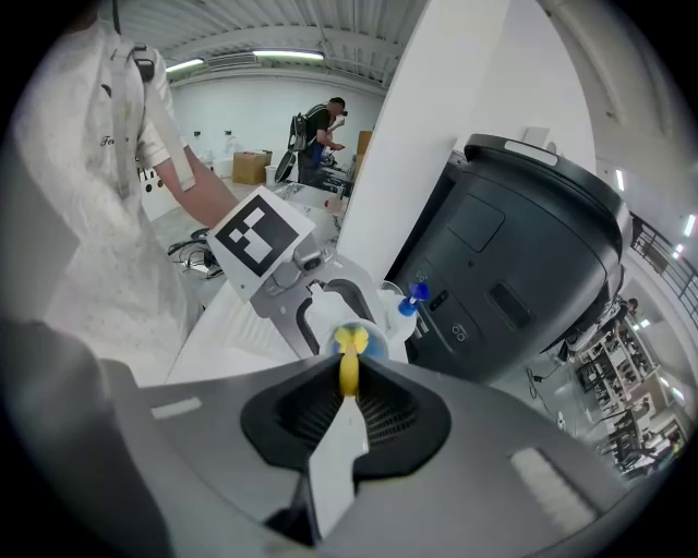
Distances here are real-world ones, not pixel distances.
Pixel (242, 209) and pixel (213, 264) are 160.3 centimetres apart.
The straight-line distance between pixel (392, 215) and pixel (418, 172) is 16.3 centimetres.
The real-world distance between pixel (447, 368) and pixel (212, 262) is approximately 178.0 centimetres.
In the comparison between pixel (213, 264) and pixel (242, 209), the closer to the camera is pixel (242, 209).
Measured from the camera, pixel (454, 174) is 62.8 centimetres away.
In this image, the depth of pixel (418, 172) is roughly 44.6 centimetres.
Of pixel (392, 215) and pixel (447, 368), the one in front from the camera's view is pixel (447, 368).
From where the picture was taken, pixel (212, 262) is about 120.3 centimetres away.
